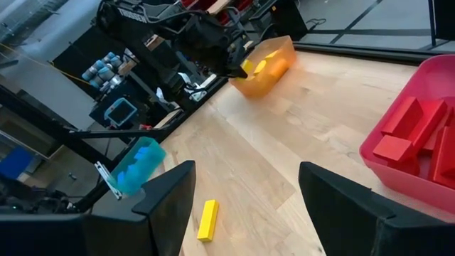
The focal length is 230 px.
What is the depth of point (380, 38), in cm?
182.0
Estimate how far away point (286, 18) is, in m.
2.551
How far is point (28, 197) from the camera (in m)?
0.779
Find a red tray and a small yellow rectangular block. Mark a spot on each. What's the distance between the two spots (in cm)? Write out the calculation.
Red tray: pixel (430, 85), depth ≈ 31.3 cm
Small yellow rectangular block: pixel (210, 206), depth ≈ 45.0 cm
Offset in the image plane ≈ 37.8 cm
Depth offset = 45.0 - 31.3 = 13.7 cm
Total distance = √(offset in the image plane² + depth offset²) = √(37.8² + 13.7²) = 40.2 cm
